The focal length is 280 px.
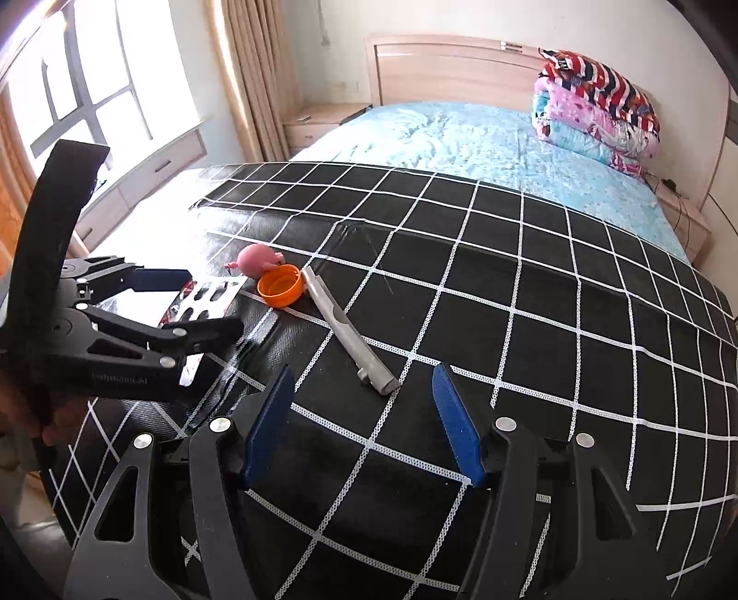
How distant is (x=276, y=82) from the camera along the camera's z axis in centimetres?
131.7

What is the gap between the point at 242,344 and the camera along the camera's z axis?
16.3 cm

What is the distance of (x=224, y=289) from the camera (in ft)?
0.632

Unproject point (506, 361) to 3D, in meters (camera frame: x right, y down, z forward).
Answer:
(0.075, 0.032, 0.138)

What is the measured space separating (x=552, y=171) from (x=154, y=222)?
111.4 cm

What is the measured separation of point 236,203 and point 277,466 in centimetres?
28.0

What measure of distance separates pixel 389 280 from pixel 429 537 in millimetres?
150

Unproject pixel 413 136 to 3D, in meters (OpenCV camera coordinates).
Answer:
(0.183, -0.672, 0.998)

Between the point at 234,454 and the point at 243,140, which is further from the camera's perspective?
the point at 243,140

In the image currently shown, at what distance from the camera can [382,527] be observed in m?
0.093

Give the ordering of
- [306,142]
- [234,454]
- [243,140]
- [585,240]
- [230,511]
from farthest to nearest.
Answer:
[306,142] > [243,140] > [585,240] > [234,454] > [230,511]

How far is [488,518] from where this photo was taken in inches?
1.84

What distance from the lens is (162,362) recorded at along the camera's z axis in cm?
9.6

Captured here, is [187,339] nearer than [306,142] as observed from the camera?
Yes

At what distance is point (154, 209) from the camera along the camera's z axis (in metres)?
0.335

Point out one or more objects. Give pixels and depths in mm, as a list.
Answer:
- cap (280,287): 187 mm
- grey stick (344,328): 152 mm
- pack (208,296): 190 mm

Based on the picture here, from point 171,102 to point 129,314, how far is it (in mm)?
1791

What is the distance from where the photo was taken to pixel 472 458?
0.230 feet
